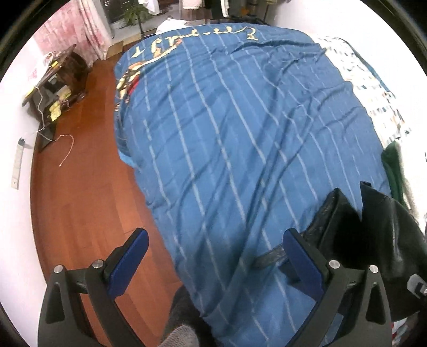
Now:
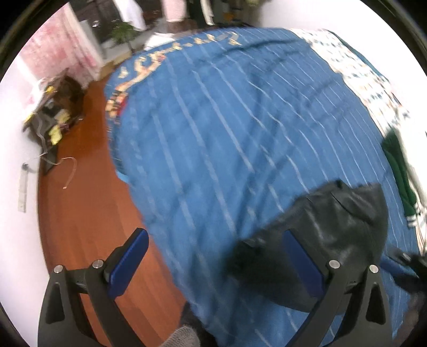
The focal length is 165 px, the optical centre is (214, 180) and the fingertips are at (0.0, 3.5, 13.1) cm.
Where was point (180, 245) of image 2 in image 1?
[188, 231]
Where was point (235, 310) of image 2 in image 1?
[238, 300]
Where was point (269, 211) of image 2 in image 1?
[277, 204]
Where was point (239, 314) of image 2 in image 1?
[241, 304]
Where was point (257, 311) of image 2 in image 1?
[258, 301]
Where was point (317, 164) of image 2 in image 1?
[323, 165]
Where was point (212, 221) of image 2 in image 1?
[223, 208]
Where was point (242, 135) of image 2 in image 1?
[256, 128]
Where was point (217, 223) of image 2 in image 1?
[229, 210]
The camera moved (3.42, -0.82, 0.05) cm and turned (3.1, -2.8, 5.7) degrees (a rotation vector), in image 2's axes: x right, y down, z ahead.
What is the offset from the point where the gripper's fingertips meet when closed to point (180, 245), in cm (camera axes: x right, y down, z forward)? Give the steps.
Match in image 1: (188, 231)
Lens distortion: too large to triangulate
Depth: about 24.8 cm
Right of the camera: about -5.5 cm
Down from the camera: about 10.7 cm
From the fingertips = (right, down, depth) - fingertips = (-5.5, 10.7, 24.8) - (0.0, 3.5, 13.1) = (-5.5, 7.2, 11.7) cm
Between the fingers? no
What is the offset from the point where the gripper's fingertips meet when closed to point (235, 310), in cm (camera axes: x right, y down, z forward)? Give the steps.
Match in image 1: (238, 300)
Lens distortion: too large to triangulate
Depth: about 20.3 cm
Right of the camera: about 3.4 cm
Down from the camera: about 21.1 cm
From the fingertips = (right, down, depth) - fingertips = (3.4, 21.1, 20.3) - (0.0, 3.5, 13.1) = (3.4, 17.6, 7.2) cm
Between the fingers? no
